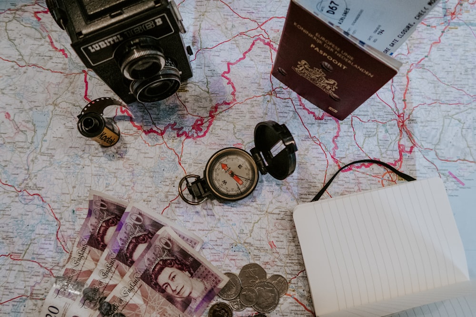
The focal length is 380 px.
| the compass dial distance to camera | 34.0 cm |
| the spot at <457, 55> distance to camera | 37.6 cm |
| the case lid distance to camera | 33.0 cm |
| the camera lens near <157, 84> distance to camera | 33.0 cm |
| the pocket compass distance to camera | 34.2 cm |
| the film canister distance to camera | 33.0 cm |
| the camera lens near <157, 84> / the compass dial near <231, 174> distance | 10.2 cm |
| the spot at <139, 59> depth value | 27.9 cm |
